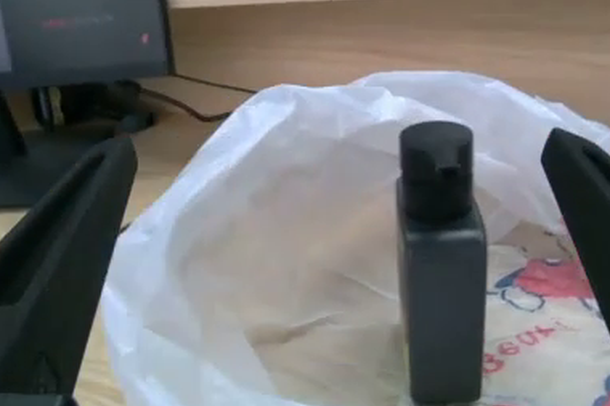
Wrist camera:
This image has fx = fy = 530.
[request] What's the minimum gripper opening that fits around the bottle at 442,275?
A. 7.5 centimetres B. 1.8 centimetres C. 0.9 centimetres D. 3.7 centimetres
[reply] D. 3.7 centimetres
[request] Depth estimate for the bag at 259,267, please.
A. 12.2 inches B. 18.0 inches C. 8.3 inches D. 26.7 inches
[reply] A. 12.2 inches
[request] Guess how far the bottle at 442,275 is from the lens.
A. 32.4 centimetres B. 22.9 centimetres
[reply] B. 22.9 centimetres
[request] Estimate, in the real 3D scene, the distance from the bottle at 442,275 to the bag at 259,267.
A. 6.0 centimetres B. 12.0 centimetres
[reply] B. 12.0 centimetres
